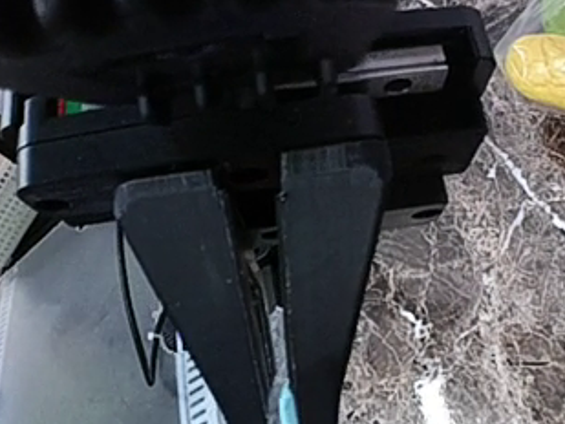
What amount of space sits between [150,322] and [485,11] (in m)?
0.417

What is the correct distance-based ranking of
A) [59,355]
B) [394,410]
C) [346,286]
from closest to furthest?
1. [346,286]
2. [394,410]
3. [59,355]

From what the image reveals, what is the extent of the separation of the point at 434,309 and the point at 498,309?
45mm

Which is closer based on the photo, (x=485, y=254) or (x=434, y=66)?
(x=434, y=66)

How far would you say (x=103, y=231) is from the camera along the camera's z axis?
0.741 metres

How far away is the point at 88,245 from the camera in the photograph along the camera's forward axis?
0.745 metres

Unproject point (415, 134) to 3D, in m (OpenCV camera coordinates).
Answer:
(0.029, -0.017, 0.133)

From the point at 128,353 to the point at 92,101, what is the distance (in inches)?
20.03

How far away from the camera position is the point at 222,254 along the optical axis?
0.358 ft

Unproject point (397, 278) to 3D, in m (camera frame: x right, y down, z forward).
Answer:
(0.079, 0.046, 0.422)

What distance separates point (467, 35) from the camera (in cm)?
12.0

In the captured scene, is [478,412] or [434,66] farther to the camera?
[478,412]

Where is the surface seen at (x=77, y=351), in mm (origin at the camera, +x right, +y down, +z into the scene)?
(-220, 150, 639)

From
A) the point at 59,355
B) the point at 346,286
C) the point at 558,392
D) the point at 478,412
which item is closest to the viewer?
the point at 346,286

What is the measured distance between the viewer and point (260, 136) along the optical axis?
0.110 m

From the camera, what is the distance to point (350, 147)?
0.359 feet

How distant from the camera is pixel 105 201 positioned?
12.5 centimetres

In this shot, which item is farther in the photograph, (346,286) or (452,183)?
(452,183)

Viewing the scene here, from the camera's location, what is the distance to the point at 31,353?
709 mm

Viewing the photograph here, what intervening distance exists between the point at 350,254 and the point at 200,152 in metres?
0.032

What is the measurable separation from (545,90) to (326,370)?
30.5 cm

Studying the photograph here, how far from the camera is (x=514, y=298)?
35.6 centimetres

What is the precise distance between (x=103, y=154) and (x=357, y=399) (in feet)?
1.051
